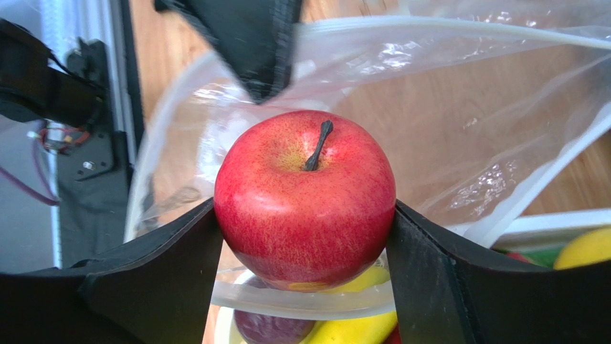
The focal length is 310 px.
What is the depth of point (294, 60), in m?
0.103
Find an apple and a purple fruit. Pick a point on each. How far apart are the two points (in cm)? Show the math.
Apple: pixel (306, 190), depth ~ 10.5 cm
Purple fruit: pixel (261, 328), depth ~ 20.6 cm
Gap in the image plane ~ 10.3 cm
Depth gap = 20.6 - 10.5 = 10.1 cm
Total distance = sqrt(gap in the image plane**2 + depth gap**2) = sqrt(10.3**2 + 10.1**2) = 14.4 cm
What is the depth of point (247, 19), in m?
0.092
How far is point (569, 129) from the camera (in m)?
0.272
